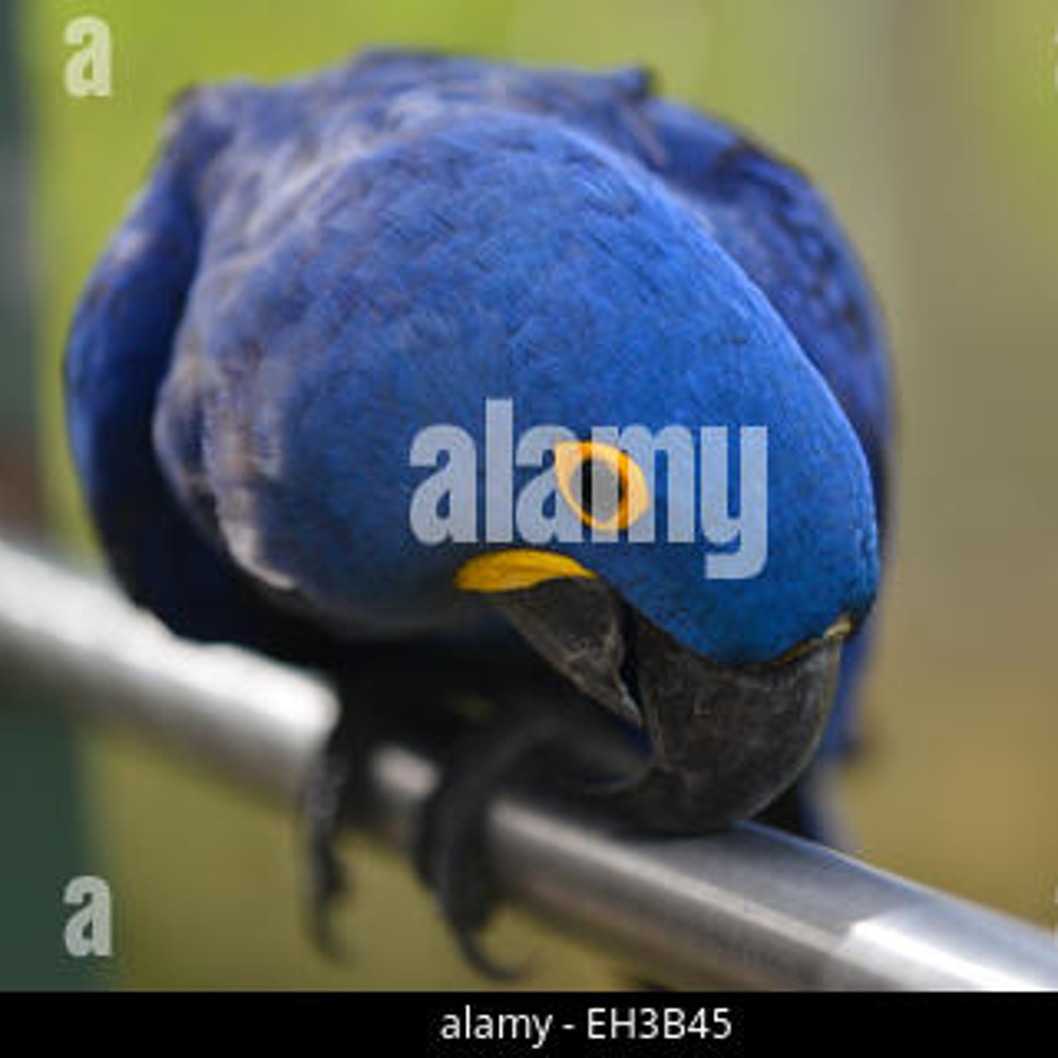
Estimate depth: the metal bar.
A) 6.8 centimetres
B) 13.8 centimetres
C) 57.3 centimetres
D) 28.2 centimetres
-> C
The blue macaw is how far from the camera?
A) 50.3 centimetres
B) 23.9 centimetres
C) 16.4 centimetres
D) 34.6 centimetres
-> A
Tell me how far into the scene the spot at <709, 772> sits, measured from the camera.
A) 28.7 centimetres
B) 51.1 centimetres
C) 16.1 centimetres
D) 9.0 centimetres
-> B
